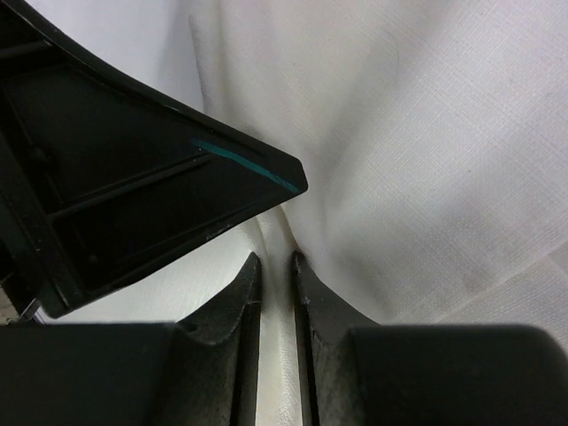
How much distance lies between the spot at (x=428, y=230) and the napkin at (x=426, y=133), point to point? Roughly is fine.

3 cm

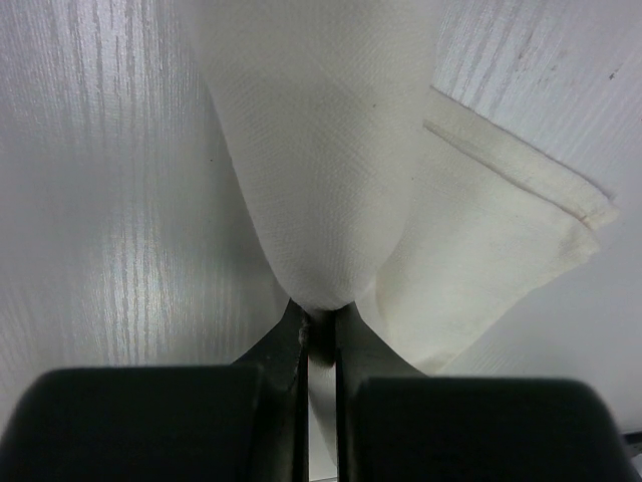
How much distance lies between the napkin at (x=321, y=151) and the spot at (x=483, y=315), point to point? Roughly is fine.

15 cm

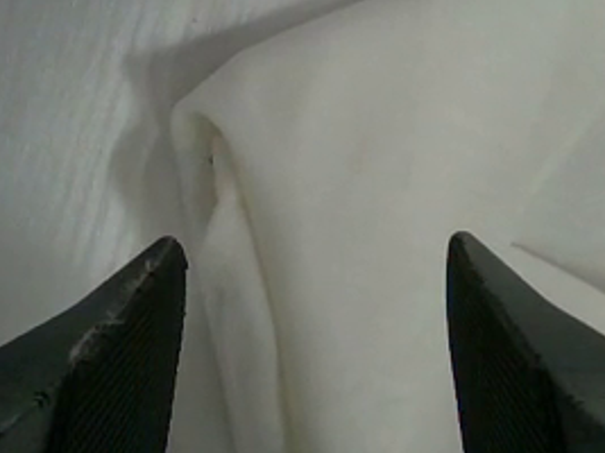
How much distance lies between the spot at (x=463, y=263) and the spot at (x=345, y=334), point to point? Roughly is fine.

13 cm

